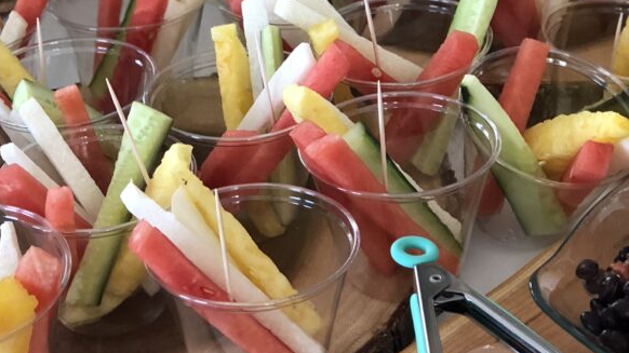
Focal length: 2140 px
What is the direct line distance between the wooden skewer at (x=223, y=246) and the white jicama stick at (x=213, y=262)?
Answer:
Approximately 19 millimetres.
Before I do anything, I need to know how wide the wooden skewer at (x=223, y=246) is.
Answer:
Somewhere near 2 millimetres.
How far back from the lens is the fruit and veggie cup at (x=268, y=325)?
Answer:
Close to 938 millimetres.
